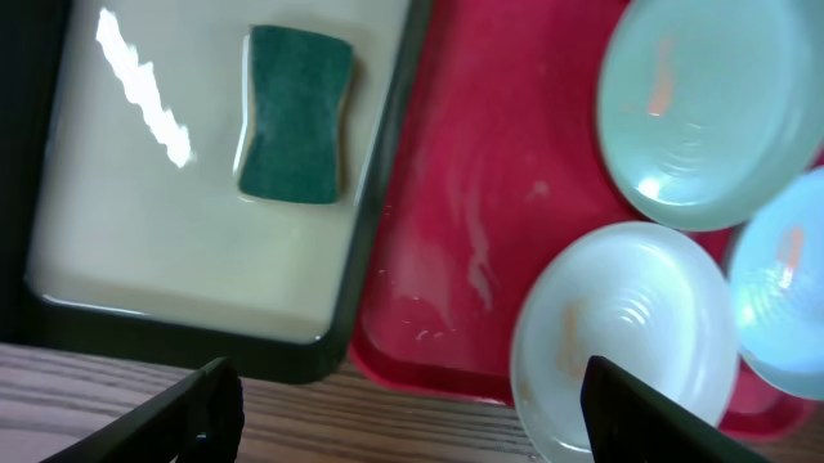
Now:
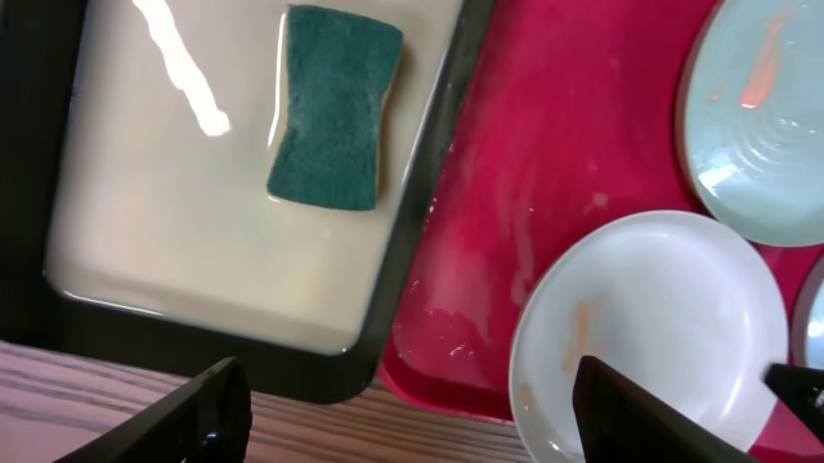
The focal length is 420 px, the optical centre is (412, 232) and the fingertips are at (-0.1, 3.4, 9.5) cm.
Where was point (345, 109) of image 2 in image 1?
[306, 114]
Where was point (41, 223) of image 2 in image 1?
[22, 230]
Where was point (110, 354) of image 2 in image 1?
[92, 350]
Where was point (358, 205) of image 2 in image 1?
[323, 198]
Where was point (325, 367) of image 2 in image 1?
[299, 354]
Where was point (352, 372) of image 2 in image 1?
[324, 356]
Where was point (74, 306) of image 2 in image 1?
[54, 309]
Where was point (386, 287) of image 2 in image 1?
[353, 276]
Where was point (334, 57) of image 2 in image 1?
[293, 69]
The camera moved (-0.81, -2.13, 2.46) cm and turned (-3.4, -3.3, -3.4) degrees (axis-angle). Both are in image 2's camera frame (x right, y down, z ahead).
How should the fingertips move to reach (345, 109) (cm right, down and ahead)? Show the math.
Match in image 1: (306, 114)
Lens distortion: small
With the camera's turn undone = (306, 114) rotated by (3.4, 3.3, 3.4) degrees = (338, 83)
Parallax in y = 83 − 109 = -26 px
Pixels from centre = 83 − 232 = -149 px
Depth = (focal length × move down − pixels from centre × move ahead) / parallax = (420 × (-2.13) − (-149) × 2.46) / (-26) = (-894.6 − (-366.54)) / (-26) = -528.06 / (-26) = 20.3 cm
Right of the camera = (x − centre x) × depth / focal length = (345 − 412) × 20.3 / 420 = -3.2 cm
Down from the camera = (y − centre y) × depth / focal length = (109 − 232) × 20.3 / 420 = -5.9 cm
From the fingertips = (right, down, depth) − fingertips = (-3.2, -5.9, 20.3) − (-0.1, 3.4, 9.5) = (-3.1, -9.3, 10.8) cm
Would the fingertips close on that exact spot? no
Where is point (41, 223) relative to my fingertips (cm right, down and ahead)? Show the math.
Match in image 1: (22, 230)
Lens distortion: small
With the camera's turn undone = (22, 230) rotated by (3.4, 3.3, 3.4) degrees = (65, 184)
Parallax in y = 184 − 223 = -39 px
Pixels from centre = 184 − 232 = -48 px
Depth = (focal length × move down − pixels from centre × move ahead) / parallax = (420 × (-2.13) − (-48) × 2.46) / (-39) = (-894.6 − (-118.08)) / (-39) = -776.52 / (-39) = 19.9 cm
Right of the camera ≈ -17.9 cm
Down from the camera ≈ -0.5 cm
From the fingertips = (right, down, depth) − fingertips = (-17.9, -0.5, 19.9) − (-0.1, 3.4, 9.5) = (-17.8, -3.9, 10.4) cm
Would the fingertips close on that exact spot? no
